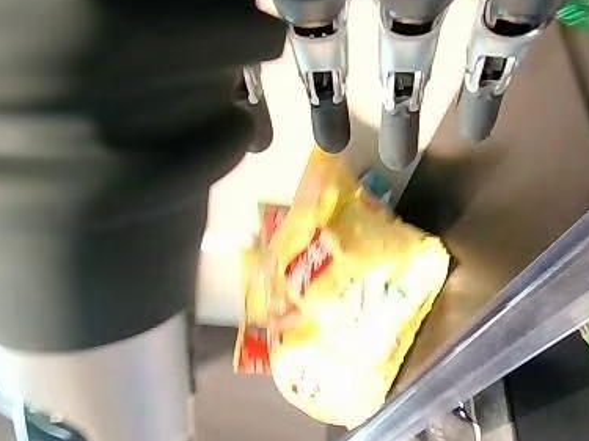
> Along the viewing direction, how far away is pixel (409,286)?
Estimated at 437 mm.
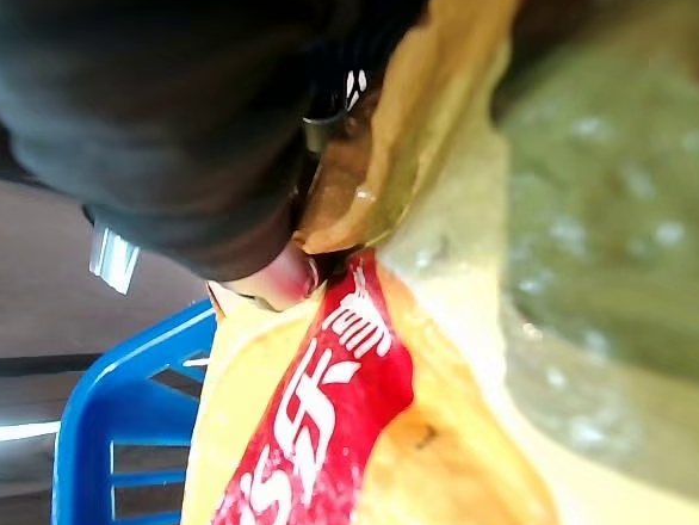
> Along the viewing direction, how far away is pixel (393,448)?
Estimated at 66 mm.
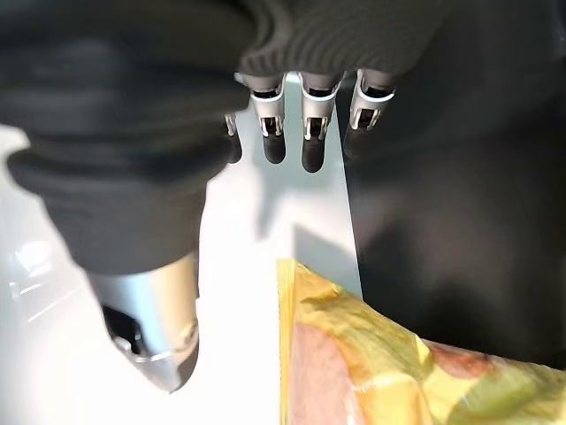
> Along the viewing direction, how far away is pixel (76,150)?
Estimated at 45 mm.
